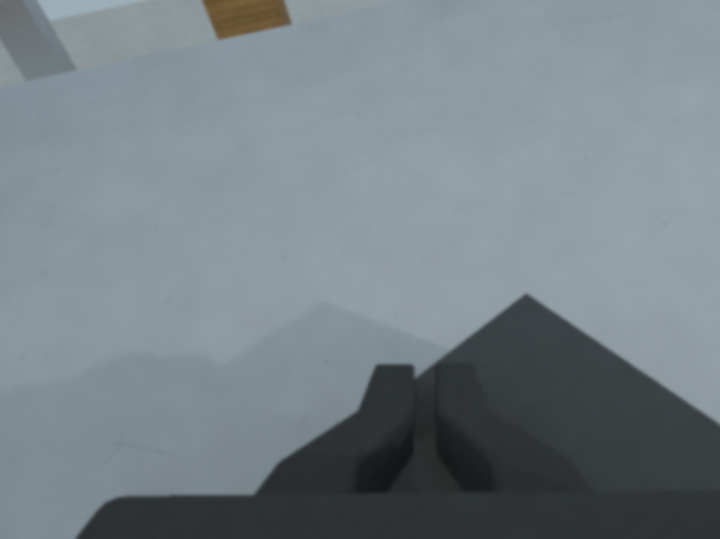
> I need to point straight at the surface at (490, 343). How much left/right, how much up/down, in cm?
1.8 centimeters to the right, 0.3 centimeters up.
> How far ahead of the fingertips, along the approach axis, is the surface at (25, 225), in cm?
19.8 centimeters.
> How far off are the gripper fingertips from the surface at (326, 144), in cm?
23.0 centimeters.
